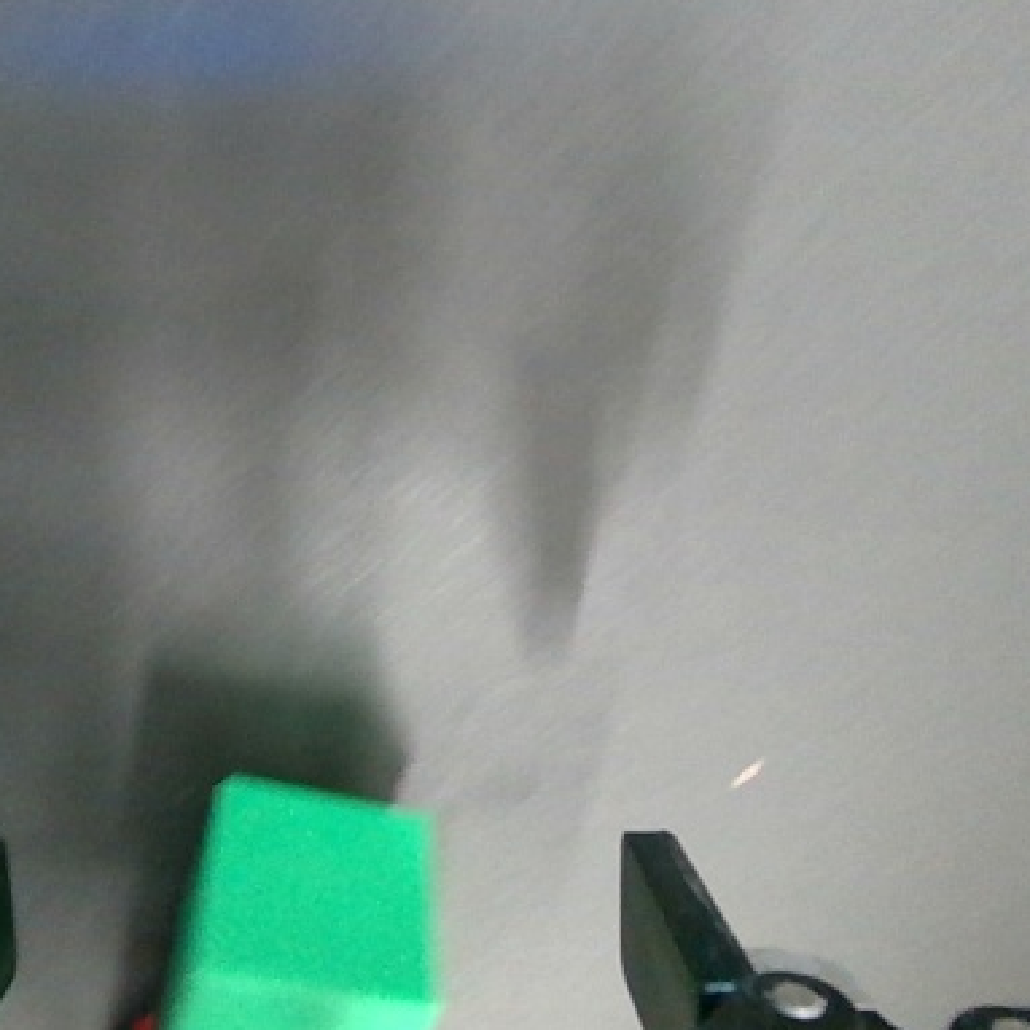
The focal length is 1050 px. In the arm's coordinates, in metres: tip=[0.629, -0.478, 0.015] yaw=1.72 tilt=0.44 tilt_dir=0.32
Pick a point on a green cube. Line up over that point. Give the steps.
Green cube: at (302, 996)
Where the gripper would land: (319, 903)
Error right in the picture ≈ -0.002 m
Error up in the picture ≈ 0.011 m, after correcting for the viewing angle (in raw pixels, the point is below the landing spot)
Picture right, in the arm's axes = (cos(yaw), sin(yaw)) = (cos(1.72), sin(1.72)) = (-0.149, 0.989)
Picture up, in the arm's axes = (-sin(yaw), cos(yaw)) = (-0.989, -0.149)
Move = error right × picture right + error up × picture up = -0.002 × (-0.149, 0.989) + 0.011 × (-0.989, -0.149) = (-0.011, -0.004) m
New position = tip + move = (0.629, -0.478) + (-0.011, -0.004) = (0.618, -0.482) m
Distance to move = √((-0.011)² + (-0.004)²) = 0.012 m
Lined up to begin with (within 0.02 m)? 0.012 < 0.02, so yes
